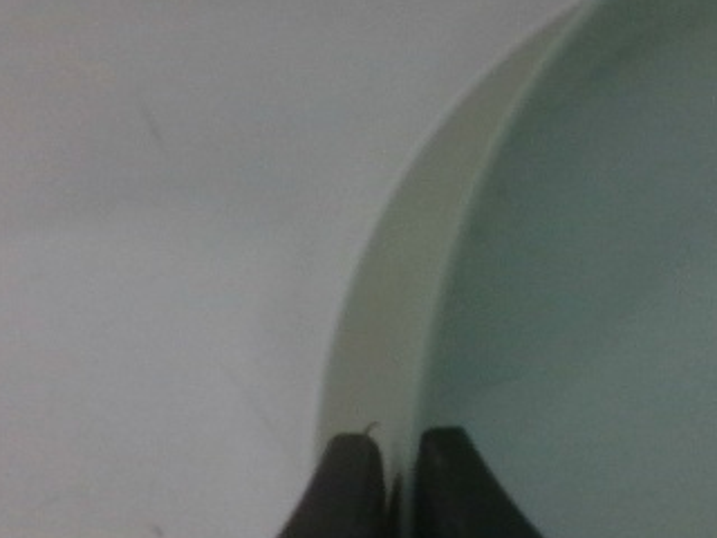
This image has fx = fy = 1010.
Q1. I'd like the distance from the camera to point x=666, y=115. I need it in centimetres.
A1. I'd estimate 16.1 cm.

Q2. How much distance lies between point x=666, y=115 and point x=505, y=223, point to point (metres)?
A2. About 0.032 m apart.

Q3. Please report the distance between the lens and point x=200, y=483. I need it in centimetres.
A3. Depth: 16.4 cm.

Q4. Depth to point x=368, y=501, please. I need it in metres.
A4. It's about 0.098 m away.

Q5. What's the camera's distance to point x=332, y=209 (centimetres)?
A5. 17.0 cm or so.

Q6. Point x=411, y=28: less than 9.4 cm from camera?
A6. No

